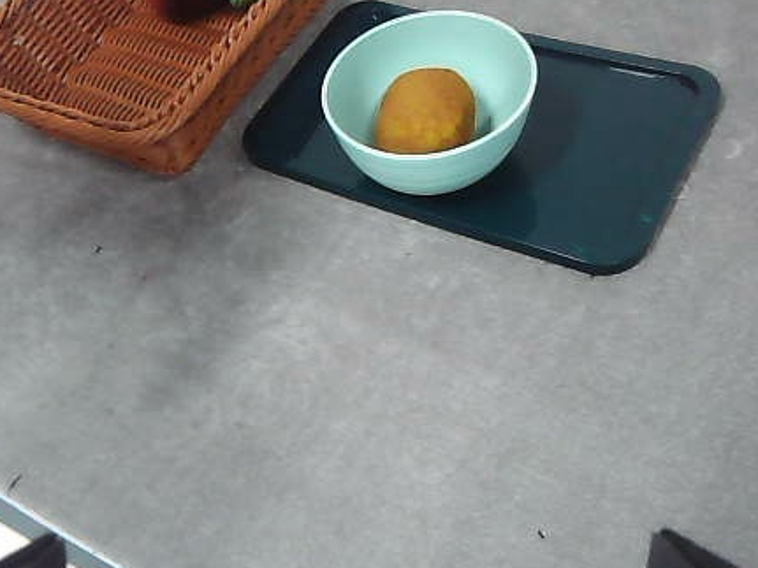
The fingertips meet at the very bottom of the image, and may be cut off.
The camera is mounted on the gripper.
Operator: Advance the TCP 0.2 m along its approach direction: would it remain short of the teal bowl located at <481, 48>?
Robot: yes
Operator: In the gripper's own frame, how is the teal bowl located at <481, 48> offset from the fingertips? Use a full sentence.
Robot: In the end effector's own frame, reaching the teal bowl located at <481, 48> takes a move of 2.9 in to the right, 3.1 in up and 15.9 in forward.
